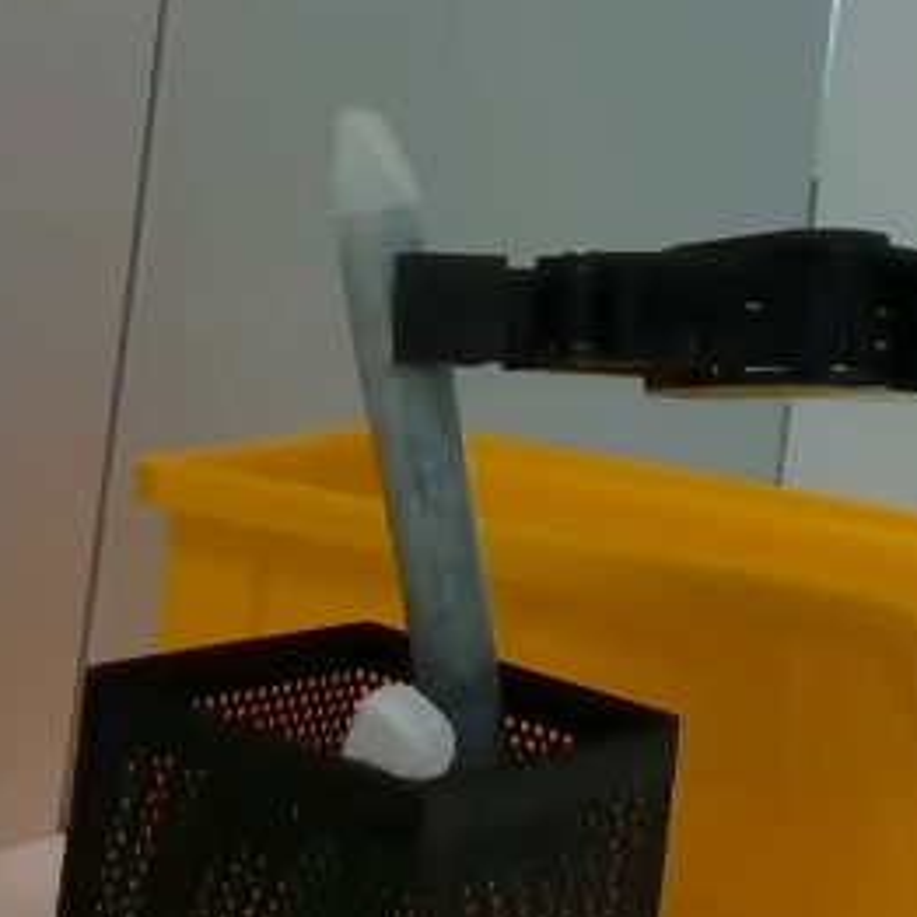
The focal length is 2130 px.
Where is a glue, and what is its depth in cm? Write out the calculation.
Position in the image: (407, 729)
Endpoints: (356, 714), (452, 749)
Span in pixels = sqrt((452 - 356)^2 + (749 - 714)^2) = 102 px
Physical span ≈ 1.5 cm
Distance = focal length * physical span / span in pixels = 2130 * 1.5 / 102 = 31.3 cm
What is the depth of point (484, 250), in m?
0.74
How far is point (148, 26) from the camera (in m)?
0.60
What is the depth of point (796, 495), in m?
0.58
